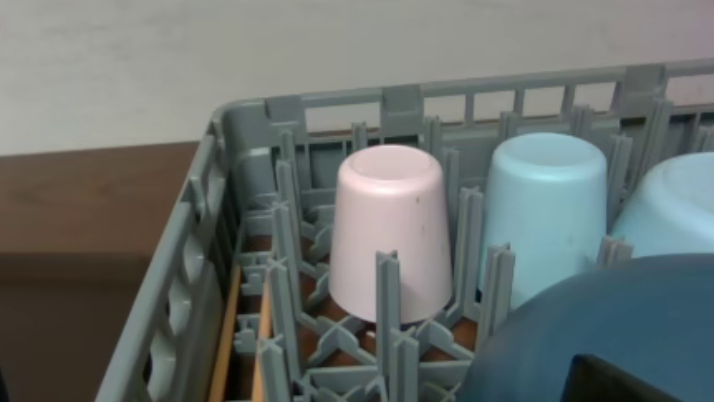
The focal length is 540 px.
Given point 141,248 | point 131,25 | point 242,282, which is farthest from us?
point 131,25

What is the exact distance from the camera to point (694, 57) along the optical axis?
60.3cm

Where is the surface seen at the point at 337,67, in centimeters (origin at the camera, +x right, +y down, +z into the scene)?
(-2.3, -14.5, 58.4)

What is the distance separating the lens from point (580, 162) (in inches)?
11.42

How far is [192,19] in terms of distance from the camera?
551 millimetres

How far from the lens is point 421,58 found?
1.923 feet

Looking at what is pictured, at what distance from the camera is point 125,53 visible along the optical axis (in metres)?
0.564

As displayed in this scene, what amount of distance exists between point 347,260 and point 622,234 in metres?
0.149

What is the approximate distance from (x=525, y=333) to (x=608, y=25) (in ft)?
1.586

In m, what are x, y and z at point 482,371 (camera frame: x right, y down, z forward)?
(0.044, 0.061, 0.198)

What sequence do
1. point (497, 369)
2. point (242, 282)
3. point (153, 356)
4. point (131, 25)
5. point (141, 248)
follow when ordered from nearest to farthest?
1. point (497, 369)
2. point (153, 356)
3. point (242, 282)
4. point (141, 248)
5. point (131, 25)

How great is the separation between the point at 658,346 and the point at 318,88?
464 millimetres

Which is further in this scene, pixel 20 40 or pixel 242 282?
pixel 20 40

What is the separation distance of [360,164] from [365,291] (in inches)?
2.82

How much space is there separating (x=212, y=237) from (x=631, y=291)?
23.0 cm

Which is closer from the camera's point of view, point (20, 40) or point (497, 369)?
point (497, 369)

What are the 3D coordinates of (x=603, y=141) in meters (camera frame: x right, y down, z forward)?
(0.197, -0.048, 0.461)

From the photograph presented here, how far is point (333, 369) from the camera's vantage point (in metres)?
0.291

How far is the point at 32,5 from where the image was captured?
0.534 metres

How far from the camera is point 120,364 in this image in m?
0.190

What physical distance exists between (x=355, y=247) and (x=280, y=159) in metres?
0.178

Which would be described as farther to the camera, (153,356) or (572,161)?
(572,161)

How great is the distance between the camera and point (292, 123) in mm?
440
